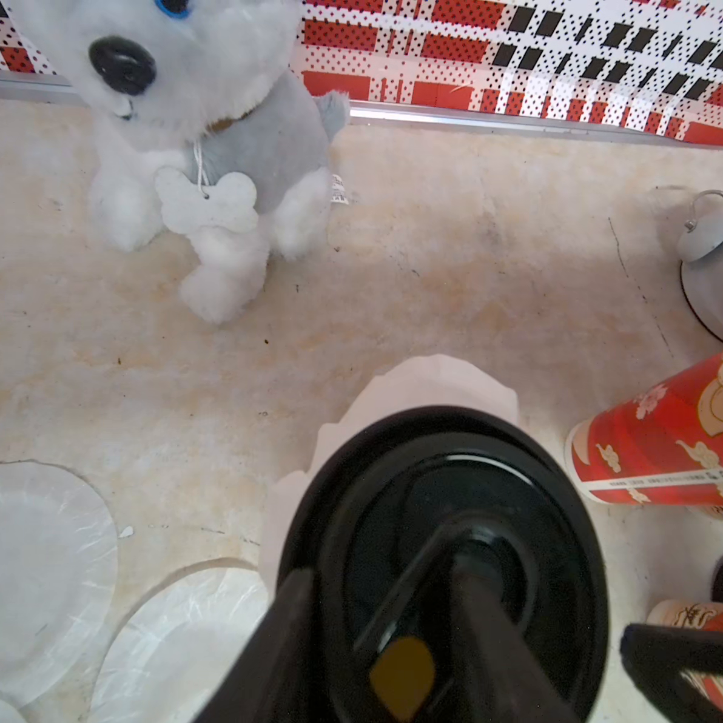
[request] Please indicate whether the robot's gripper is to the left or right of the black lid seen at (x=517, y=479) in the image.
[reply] Left
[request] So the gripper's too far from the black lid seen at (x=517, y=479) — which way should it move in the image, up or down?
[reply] Up
